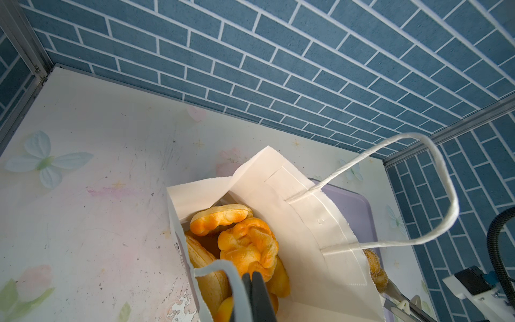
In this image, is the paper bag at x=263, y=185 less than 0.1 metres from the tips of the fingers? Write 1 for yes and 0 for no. 0
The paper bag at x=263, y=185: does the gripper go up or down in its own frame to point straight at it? down
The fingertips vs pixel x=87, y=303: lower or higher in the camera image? higher
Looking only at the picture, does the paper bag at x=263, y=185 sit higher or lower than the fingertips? higher
